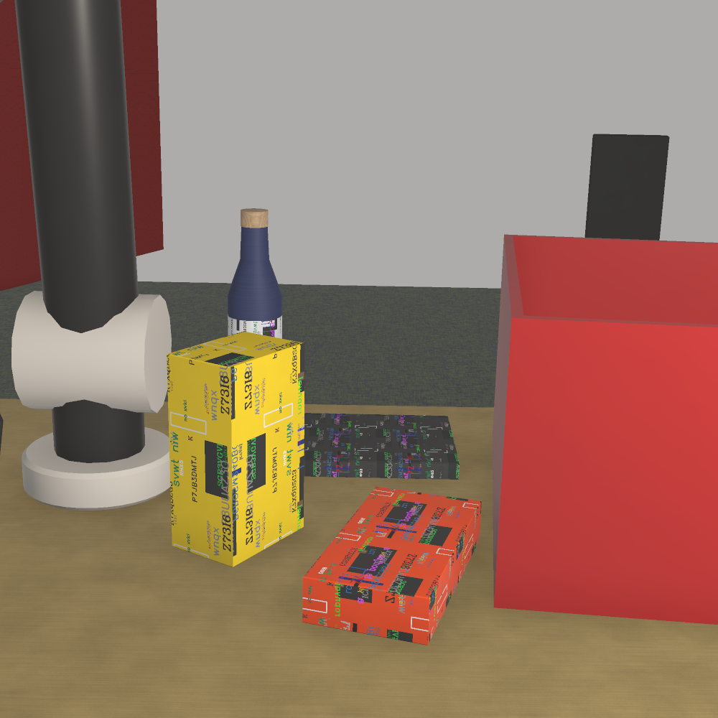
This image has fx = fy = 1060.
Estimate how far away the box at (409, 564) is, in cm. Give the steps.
Real span ≈ 11.0 cm
Edges: (325, 549), (462, 574)
Apparent span = √((462 - 325)² + (574 - 549)²) = 139 px
Distance from the camera = focal length · real span / apparent span = 1060 · 11.0 / 139 = 83.9 cm
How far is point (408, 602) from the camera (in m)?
0.725
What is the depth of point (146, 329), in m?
0.916
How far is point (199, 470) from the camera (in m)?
0.833
